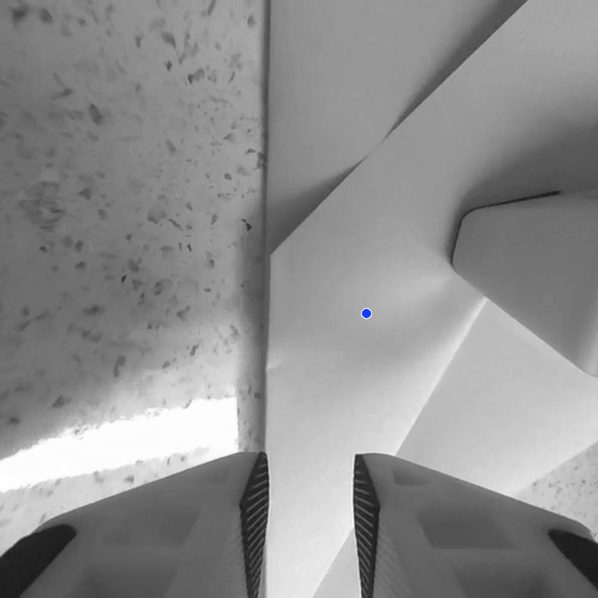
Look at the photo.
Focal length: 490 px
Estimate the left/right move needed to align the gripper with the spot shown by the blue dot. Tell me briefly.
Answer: Just about 1.6 cm right.
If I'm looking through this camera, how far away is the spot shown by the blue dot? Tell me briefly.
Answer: About 13.7 cm from the camera.
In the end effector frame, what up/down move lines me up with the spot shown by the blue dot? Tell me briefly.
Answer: Nudge it 0.7 cm up.
